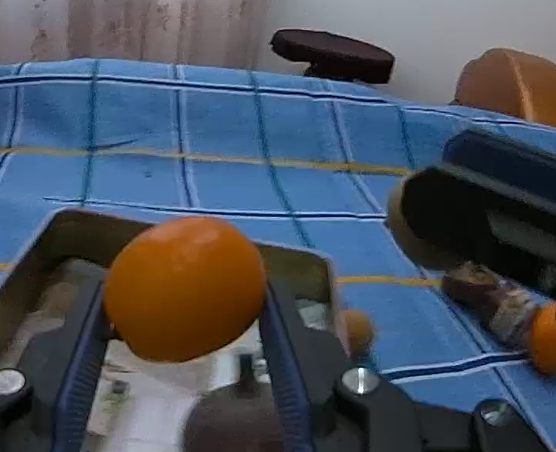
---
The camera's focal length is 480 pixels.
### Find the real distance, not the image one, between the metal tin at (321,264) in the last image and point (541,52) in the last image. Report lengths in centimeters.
261.5

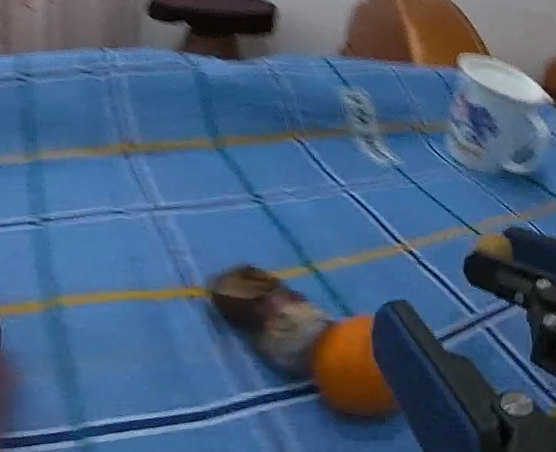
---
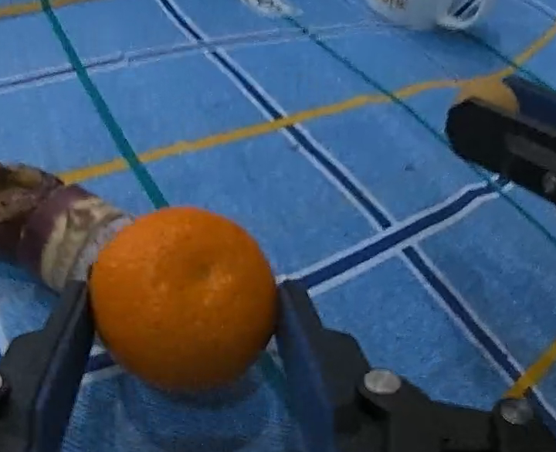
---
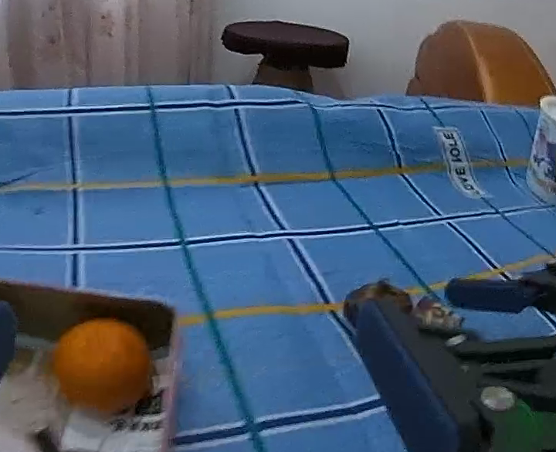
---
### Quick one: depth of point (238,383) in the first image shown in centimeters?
16.2

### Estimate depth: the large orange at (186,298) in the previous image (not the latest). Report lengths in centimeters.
9.9

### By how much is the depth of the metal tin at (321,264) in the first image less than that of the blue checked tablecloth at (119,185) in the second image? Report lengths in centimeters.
8.2

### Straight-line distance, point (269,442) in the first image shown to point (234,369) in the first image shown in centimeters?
8.1

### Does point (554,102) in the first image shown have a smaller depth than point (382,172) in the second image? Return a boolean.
False

